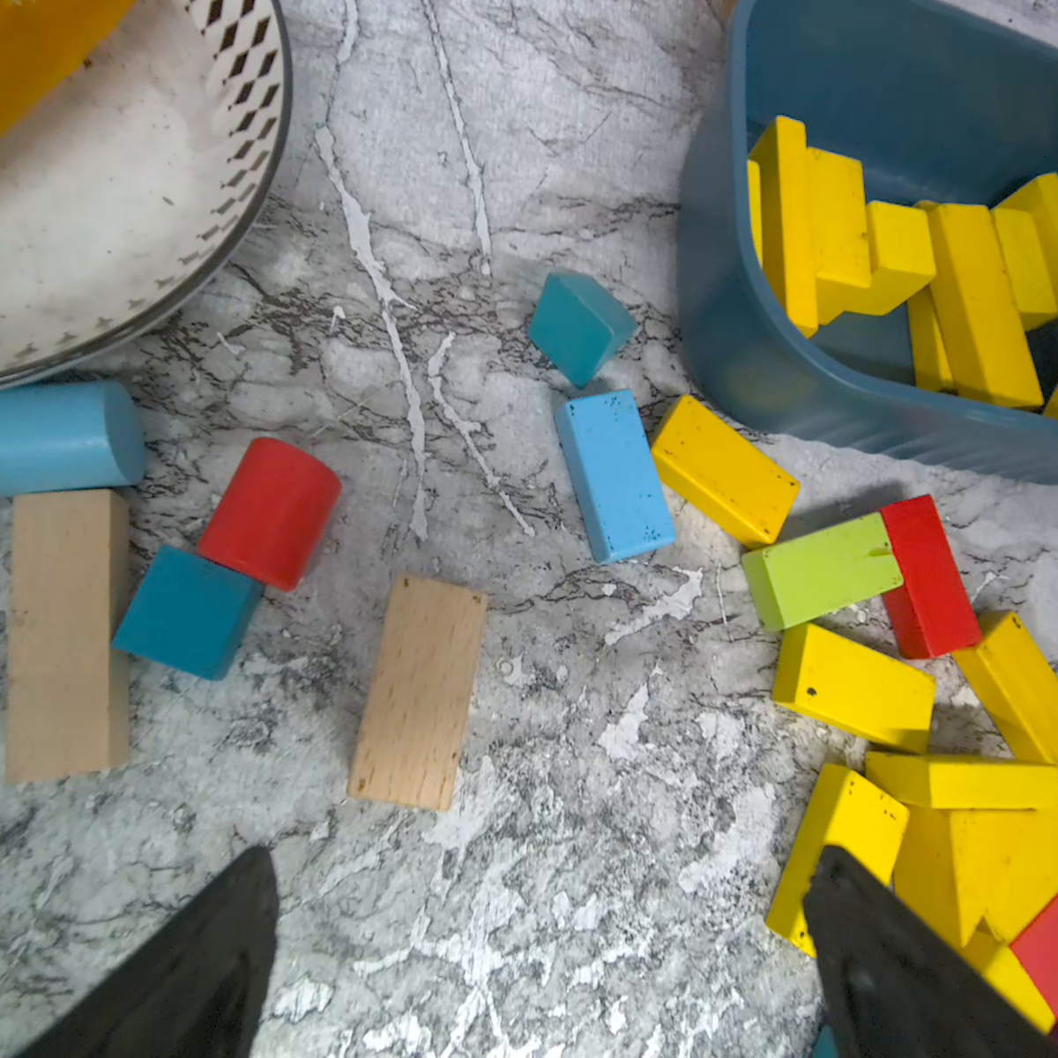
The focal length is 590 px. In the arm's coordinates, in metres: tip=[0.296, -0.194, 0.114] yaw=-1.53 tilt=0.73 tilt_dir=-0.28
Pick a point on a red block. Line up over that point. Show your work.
Red block: at (264, 531)
Where the gripper would land: (460, 790)
Gap right in the picture: about -0.057 m
Gap up in the picture: about 0.068 m
Picture right, in the arm's axes = (cos(yaw), sin(yaw)) = (cos(-1.53), sin(-1.53)) = (0.041, -0.999)
Picture up, in the arm's axes = (-sin(yaw), cos(yaw)) = (0.999, 0.041)
Move = gap right * picture right + gap up * picture up = -0.057 * (0.041, -0.999) + 0.068 * (0.999, 0.041) = (0.066, 0.060) m
Target = tip + move = (0.296, -0.194) + (0.066, 0.060) = (0.362, -0.134) m
Distance to move = sqrt(0.066^2 + 0.060^2) = 0.089 m
Lined up before moving (within 0.02 m)? 0.089 >= 0.02, so no
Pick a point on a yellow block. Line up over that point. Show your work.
Yellow block: at (711, 465)
Where the gripper would land: (460, 790)
Gap right in the picture: about 0.094 m
Gap up in the picture: about 0.102 m
Picture right, in the arm's axes = (cos(yaw), sin(yaw)) = (cos(-1.53), sin(-1.53)) = (0.041, -0.999)
Picture up, in the arm's axes = (-sin(yaw), cos(yaw)) = (0.999, 0.041)
Move = gap right * picture right + gap up * picture up = 0.094 * (0.041, -0.999) + 0.102 * (0.999, 0.041) = (0.106, -0.090) m
Target = tip + move = (0.296, -0.194) + (0.106, -0.090) = (0.402, -0.284) m
Distance to move = sqrt(0.106^2 + (-0.090)^2) = 0.139 m
Lined up before moving (within 0.02 m)? 0.139 >= 0.02, so no
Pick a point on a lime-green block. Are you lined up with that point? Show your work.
Lime-green block: at (823, 570)
Where the gripper would land: (460, 790)
Gap right in the picture: about 0.139 m
Gap up in the picture: about 0.065 m
Picture right, in the arm's axes = (cos(yaw), sin(yaw)) = (cos(-1.53), sin(-1.53)) = (0.041, -0.999)
Picture up, in the arm's axes = (-sin(yaw), cos(yaw)) = (0.999, 0.041)
Move = gap right * picture right + gap up * picture up = 0.139 * (0.041, -0.999) + 0.065 * (0.999, 0.041) = (0.071, -0.136) m
Target = tip + move = (0.296, -0.194) + (0.071, -0.136) = (0.367, -0.330) m
Distance to move = sqrt(0.071^2 + (-0.136)^2) = 0.153 m
Lined up (within 0.02 m)? 0.153 >= 0.02, so no
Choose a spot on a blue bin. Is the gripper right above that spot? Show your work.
Blue bin: at (958, 108)
Where the gripper would land: (460, 790)
Gap right in the picture: about 0.212 m
Gap up in the picture: about 0.258 m
Picture right, in the arm's axes = (cos(yaw), sin(yaw)) = (cos(-1.53), sin(-1.53)) = (0.041, -0.999)
Picture up, in the arm's axes = (-sin(yaw), cos(yaw)) = (0.999, 0.041)
Move = gap right * picture right + gap up * picture up = 0.212 * (0.041, -0.999) + 0.258 * (0.999, 0.041) = (0.266, -0.201) m
Target = tip + move = (0.296, -0.194) + (0.266, -0.201) = (0.562, -0.395) m
Distance to move = sqrt(0.266^2 + (-0.201)^2) = 0.333 m
Lined up (within 0.02 m)? 0.333 >= 0.02, so no
